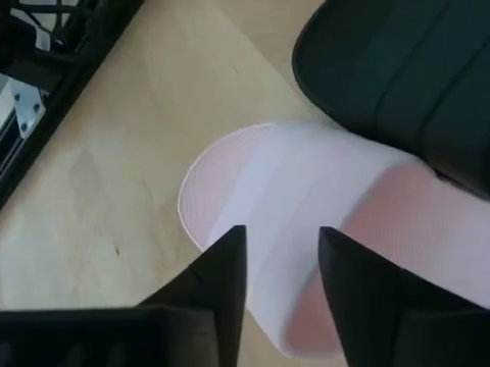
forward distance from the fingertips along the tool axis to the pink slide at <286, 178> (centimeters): 4.3
